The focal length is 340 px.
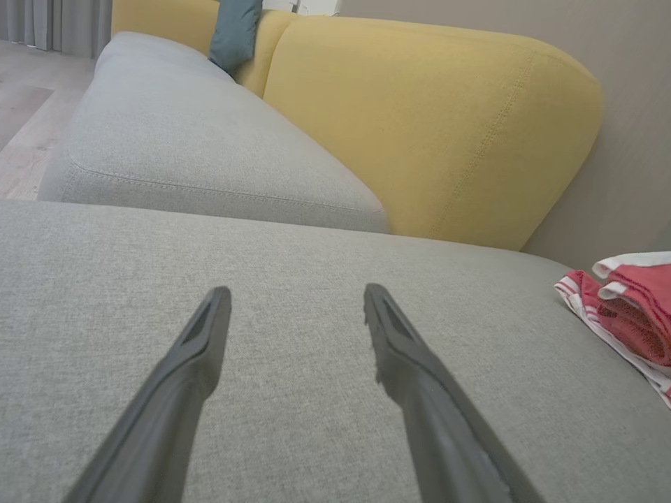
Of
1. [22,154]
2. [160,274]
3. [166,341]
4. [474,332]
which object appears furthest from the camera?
[22,154]

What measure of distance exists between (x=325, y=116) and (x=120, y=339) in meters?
0.927

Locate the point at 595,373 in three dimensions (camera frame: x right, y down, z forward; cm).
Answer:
(21.1, 10.0, 29.2)

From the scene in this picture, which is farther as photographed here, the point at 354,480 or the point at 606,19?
the point at 606,19

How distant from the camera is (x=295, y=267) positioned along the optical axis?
273 millimetres

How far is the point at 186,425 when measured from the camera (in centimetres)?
6.4

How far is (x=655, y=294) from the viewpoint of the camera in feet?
1.027

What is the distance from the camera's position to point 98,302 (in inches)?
6.67

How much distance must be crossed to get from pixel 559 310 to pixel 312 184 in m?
0.382

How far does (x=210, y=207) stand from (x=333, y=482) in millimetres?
404

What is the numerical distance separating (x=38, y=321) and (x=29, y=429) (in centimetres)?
5.9

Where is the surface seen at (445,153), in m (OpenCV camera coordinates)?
(0.191, -0.172, 0.632)

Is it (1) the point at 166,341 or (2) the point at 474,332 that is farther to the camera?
(2) the point at 474,332

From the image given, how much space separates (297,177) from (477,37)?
420 mm

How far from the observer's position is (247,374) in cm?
16.5

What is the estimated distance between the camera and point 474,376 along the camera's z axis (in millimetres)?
229

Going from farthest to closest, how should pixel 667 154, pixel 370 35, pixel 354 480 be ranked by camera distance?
1. pixel 370 35
2. pixel 667 154
3. pixel 354 480

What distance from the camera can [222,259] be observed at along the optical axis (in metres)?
0.248

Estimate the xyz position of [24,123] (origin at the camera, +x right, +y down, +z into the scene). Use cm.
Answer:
(-120.4, -50.5, 118.1)

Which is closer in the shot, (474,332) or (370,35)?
(474,332)

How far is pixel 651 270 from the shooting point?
1.103 feet

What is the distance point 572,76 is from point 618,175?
0.229 metres

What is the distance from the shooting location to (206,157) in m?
0.497
